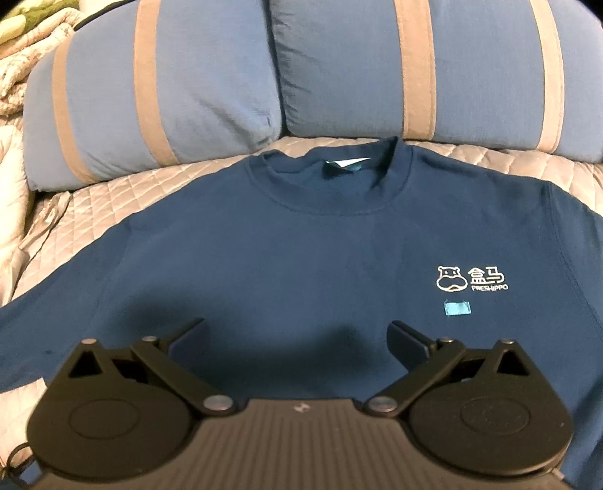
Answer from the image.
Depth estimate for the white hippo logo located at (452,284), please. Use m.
0.187 m.
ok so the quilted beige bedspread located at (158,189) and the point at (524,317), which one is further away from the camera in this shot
The quilted beige bedspread located at (158,189).
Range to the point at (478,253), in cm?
20.0 cm.
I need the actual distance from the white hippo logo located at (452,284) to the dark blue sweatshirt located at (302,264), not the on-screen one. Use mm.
118 mm.
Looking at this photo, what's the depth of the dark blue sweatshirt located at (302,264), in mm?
222 mm.
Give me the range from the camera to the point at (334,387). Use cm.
15.5 cm.
